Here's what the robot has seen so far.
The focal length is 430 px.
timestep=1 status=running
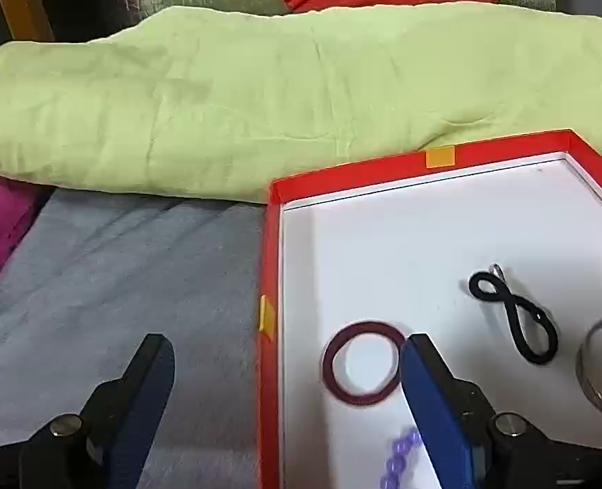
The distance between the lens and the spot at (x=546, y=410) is 17 cm.
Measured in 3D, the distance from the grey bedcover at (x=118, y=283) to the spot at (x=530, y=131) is 36 cm.
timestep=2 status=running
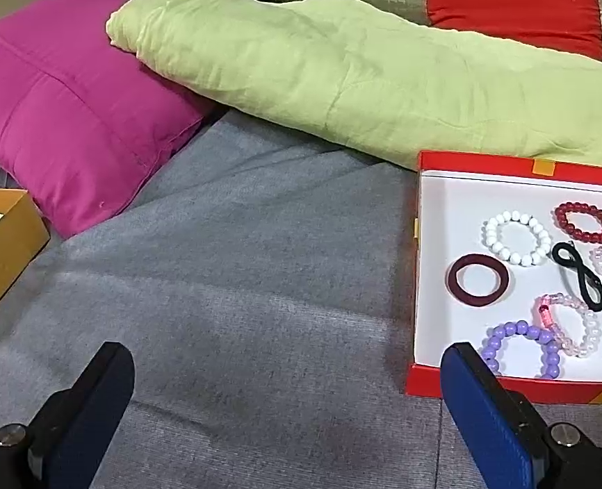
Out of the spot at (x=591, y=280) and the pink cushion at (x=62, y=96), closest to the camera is the spot at (x=591, y=280).
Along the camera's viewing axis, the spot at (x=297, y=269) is 33 cm out.
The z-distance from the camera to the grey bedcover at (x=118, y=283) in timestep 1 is 31 cm.
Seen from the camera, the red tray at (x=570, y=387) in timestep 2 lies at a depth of 20 cm.
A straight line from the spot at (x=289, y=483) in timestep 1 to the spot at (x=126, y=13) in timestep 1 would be 94 cm long.
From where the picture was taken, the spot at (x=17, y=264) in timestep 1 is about 35 cm away.
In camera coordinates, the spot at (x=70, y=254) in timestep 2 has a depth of 37 cm.
